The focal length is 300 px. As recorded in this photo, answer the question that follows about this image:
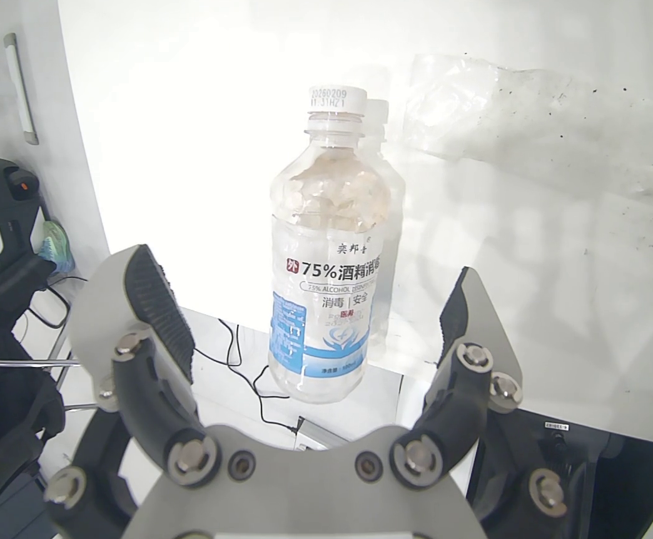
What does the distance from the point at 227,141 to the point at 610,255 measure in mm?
245

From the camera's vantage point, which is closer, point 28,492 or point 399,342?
point 399,342

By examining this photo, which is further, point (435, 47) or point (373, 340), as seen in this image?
point (373, 340)

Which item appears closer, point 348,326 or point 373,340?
point 348,326

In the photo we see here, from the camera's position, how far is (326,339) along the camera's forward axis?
0.548 feet

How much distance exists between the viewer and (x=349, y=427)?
3.728 feet

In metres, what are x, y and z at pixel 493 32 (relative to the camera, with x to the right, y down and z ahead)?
(0.081, -0.114, 0.136)

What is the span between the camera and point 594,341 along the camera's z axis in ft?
0.567

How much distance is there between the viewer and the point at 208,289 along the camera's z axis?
280 mm

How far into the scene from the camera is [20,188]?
4.128ft

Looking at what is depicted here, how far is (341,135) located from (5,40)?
1947 millimetres

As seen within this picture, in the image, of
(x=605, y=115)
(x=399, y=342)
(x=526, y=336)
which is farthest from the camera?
(x=399, y=342)

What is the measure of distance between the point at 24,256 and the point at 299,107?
70.44 inches

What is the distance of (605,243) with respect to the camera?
15.3cm

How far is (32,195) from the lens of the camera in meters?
1.308

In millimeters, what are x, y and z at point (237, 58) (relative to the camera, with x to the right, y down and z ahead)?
(-59, -141, 187)

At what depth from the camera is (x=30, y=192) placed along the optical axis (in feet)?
4.260

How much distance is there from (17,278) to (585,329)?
72.25 inches

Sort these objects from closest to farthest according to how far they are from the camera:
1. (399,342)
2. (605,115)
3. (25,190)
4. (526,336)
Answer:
(605,115) → (526,336) → (399,342) → (25,190)

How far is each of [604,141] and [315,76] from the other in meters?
0.154

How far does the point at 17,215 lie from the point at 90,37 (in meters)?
1.617

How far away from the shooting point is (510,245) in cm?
17.0

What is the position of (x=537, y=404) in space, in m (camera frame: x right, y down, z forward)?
(0.138, 0.088, 0.200)
